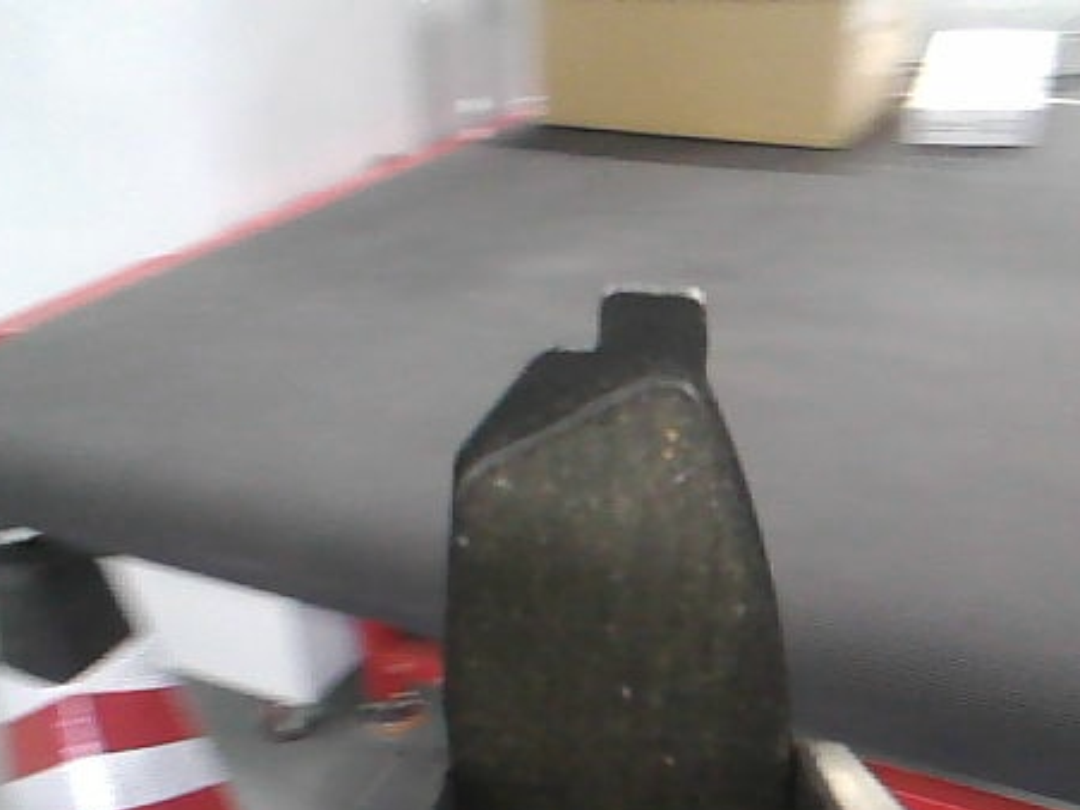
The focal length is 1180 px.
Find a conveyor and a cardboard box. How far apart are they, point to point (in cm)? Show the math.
Conveyor: at (1054, 408), depth ~ 83.2 cm
Cardboard box: at (707, 68), depth ~ 151.1 cm
Offset in the image plane ~ 54.5 cm
Depth offset = 151.1 - 83.2 = 67.9 cm
Distance = sqrt(offset in the image plane**2 + depth offset**2) = sqrt(54.5**2 + 67.9**2) = 87.1 cm
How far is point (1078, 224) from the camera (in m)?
1.185
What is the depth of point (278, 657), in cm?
174.7
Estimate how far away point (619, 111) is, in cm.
159.9
